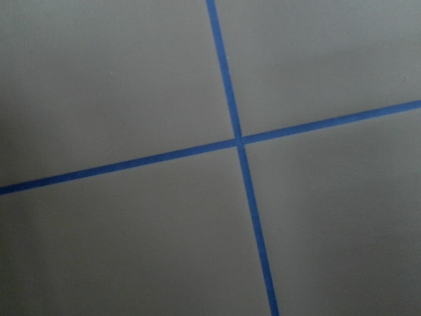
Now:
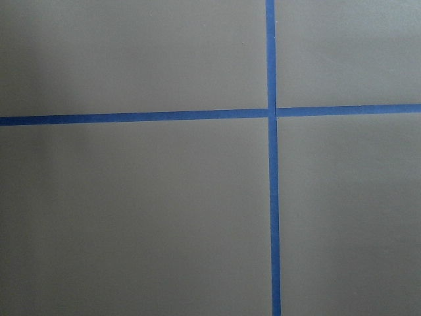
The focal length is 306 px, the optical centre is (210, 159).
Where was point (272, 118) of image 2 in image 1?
[240, 146]
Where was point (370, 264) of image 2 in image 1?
[354, 263]
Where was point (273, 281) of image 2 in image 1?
[268, 292]
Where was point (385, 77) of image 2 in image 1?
[339, 89]
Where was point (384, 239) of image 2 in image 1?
[363, 239]
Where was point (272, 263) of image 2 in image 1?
[264, 277]
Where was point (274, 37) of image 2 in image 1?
[228, 71]
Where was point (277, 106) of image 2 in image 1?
[243, 135]
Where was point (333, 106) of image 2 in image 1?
[295, 126]
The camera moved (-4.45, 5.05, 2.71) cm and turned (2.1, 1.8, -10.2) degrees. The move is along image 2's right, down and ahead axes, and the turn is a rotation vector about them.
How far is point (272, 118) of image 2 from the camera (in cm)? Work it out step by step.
Match in image 1: (240, 146)
Lens distortion: small
Without the rotation = (240, 146) rotated by (-2.1, -1.8, 10.2) degrees = (231, 162)
Shift in y = 162 − 118 = 44 px
Pixels from centre = 162 − 159 = 3 px
Depth = (focal length × move down − pixels from centre × move ahead) ÷ shift = (306 × 5.05 − 3 × 2.71) ÷ 44 = (1545.3 − 8.13) ÷ 44 = 1537.17 ÷ 44 = 34.9 cm
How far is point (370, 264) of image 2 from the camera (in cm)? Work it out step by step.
Match in image 1: (354, 263)
Lens distortion: small
Without the rotation = (354, 263) rotated by (-2.1, -1.8, 10.2) degrees = (323, 297)
Shift in x = 323 − 370 = -47 px
Pixels from centre = 323 − 210 = 113 px
Depth = (focal length × move right − pixels from centre × move ahead) ÷ shift = (306 × (-4.45) − 113 × 2.71) ÷ (-47) = (-1361.7 − 306.23) ÷ (-47) = -1667.93 ÷ (-47) = 35.5 cm
